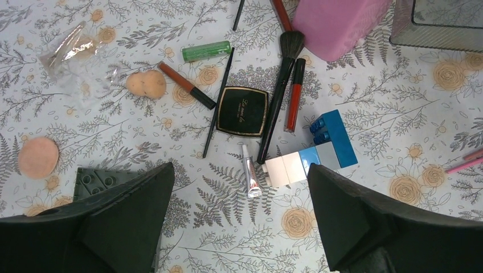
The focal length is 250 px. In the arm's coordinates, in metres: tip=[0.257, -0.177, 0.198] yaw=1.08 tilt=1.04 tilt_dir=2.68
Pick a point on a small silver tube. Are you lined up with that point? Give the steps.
Small silver tube: pixel (252, 181)
Spot straight below the gripper: (248, 175)
Gap right in the image ≈ 0.006 m
Gap up in the image ≈ -0.008 m
Image right, in the arm's axes = (cos(yaw), sin(yaw)) = (cos(1.08), sin(1.08)) = (0.471, 0.882)
Image up, in the arm's axes = (-sin(yaw), cos(yaw)) = (-0.882, 0.471)
Move = gap right × image right + gap up × image up = 0.006 × (0.471, 0.882) + (-0.008) × (-0.882, 0.471) = (0.010, 0.002) m
Goal = tip + move = (0.257, -0.177) + (0.010, 0.002) = (0.267, -0.175) m
Length of the move = √(0.010² + 0.002²) = 0.010 m
Lined up (within 0.02 m)? 0.010 < 0.02, so yes
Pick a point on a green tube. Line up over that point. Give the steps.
Green tube: pixel (203, 51)
Spot straight below the gripper: (248, 175)
Gap right in the image ≈ -0.062 m
Gap up in the image ≈ 0.173 m
Image right, in the arm's axes = (cos(yaw), sin(yaw)) = (cos(1.08), sin(1.08)) = (0.471, 0.882)
Image up, in the arm's axes = (-sin(yaw), cos(yaw)) = (-0.882, 0.471)
Move = gap right × image right + gap up × image up = -0.062 × (0.471, 0.882) + 0.173 × (-0.882, 0.471) = (-0.182, 0.027) m
Goal = tip + move = (0.257, -0.177) + (-0.182, 0.027) = (0.075, -0.150) m
Length of the move = √((-0.182)² + 0.027²) = 0.184 m
Already lined up (within 0.02 m)? 0.184 ≥ 0.02, so no
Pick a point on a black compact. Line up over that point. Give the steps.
Black compact: pixel (244, 102)
Spot straight below the gripper: (248, 175)
Gap right in the image ≈ -0.005 m
Gap up in the image ≈ 0.096 m
Image right, in the arm's axes = (cos(yaw), sin(yaw)) = (cos(1.08), sin(1.08)) = (0.471, 0.882)
Image up, in the arm's axes = (-sin(yaw), cos(yaw)) = (-0.882, 0.471)
Move = gap right × image right + gap up × image up = -0.005 × (0.471, 0.882) + 0.096 × (-0.882, 0.471) = (-0.087, 0.041) m
Goal = tip + move = (0.257, -0.177) + (-0.087, 0.041) = (0.170, -0.136) m
Length of the move = √((-0.087)² + 0.041²) = 0.096 m
Already lined up (within 0.02 m)? 0.096 ≥ 0.02, so no
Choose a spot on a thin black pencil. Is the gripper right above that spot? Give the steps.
Thin black pencil: pixel (230, 59)
Spot straight below the gripper: (248, 175)
Gap right in the image ≈ -0.025 m
Gap up in the image ≈ 0.166 m
Image right, in the arm's axes = (cos(yaw), sin(yaw)) = (cos(1.08), sin(1.08)) = (0.471, 0.882)
Image up, in the arm's axes = (-sin(yaw), cos(yaw)) = (-0.882, 0.471)
Move = gap right × image right + gap up × image up = -0.025 × (0.471, 0.882) + 0.166 × (-0.882, 0.471) = (-0.158, 0.056) m
Goal = tip + move = (0.257, -0.177) + (-0.158, 0.056) = (0.099, -0.121) m
Length of the move = √((-0.158)² + 0.056²) = 0.168 m
Lined up (within 0.02 m)? 0.168 ≥ 0.02, so no
